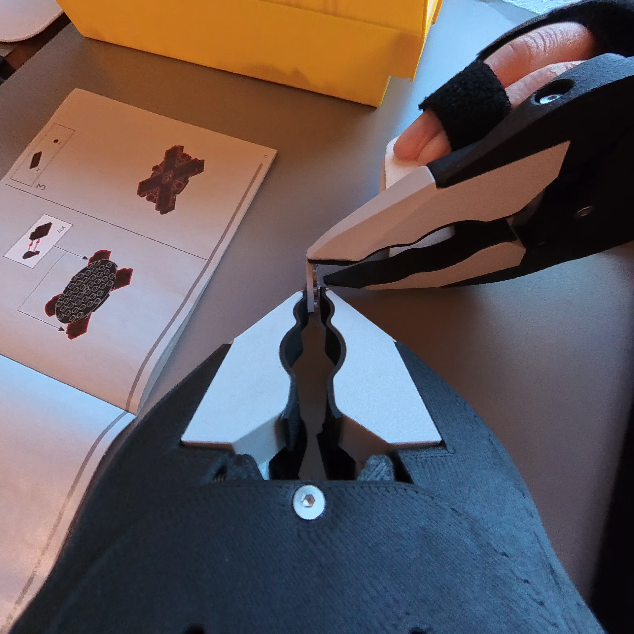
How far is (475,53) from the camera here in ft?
0.726

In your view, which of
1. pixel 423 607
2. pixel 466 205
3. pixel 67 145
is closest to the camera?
pixel 423 607

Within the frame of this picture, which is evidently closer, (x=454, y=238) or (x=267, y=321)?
(x=267, y=321)

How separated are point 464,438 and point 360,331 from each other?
48 millimetres

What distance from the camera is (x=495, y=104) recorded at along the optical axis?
0.309ft

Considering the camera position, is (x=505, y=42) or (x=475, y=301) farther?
(x=475, y=301)

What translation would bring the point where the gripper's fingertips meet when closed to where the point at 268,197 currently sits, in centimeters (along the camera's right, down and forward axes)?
(-3.3, -7.0, 3.4)

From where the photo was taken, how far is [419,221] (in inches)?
4.30

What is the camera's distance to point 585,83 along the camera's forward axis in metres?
0.076

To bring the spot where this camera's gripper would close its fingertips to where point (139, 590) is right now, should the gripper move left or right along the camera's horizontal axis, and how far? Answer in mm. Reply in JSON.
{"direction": "left", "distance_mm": 26}

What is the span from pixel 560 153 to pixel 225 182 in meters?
0.182

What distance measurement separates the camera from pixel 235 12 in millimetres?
174

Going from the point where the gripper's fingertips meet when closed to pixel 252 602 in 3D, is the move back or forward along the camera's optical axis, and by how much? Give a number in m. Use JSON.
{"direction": "back", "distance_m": 0.113}

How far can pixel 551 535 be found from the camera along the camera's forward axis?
0.132 metres

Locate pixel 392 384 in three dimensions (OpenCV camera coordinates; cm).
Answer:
(2.2, 2.0, 7.9)

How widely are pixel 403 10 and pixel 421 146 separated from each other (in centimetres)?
10.0

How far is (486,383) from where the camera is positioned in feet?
0.500

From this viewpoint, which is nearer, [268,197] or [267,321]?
[267,321]

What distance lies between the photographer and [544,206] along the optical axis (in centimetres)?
11.7

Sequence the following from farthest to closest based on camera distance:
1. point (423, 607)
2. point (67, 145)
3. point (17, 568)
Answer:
1. point (67, 145)
2. point (17, 568)
3. point (423, 607)

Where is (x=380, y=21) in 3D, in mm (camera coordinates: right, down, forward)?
(37, -172, 155)

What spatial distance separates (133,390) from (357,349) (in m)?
0.134

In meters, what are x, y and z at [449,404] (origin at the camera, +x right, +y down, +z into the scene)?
(0.036, 0.024, 0.073)

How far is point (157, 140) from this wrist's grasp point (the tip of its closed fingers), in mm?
175

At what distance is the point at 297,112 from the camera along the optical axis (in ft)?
0.678

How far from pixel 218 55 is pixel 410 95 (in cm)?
15.3

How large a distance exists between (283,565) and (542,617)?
3.8cm
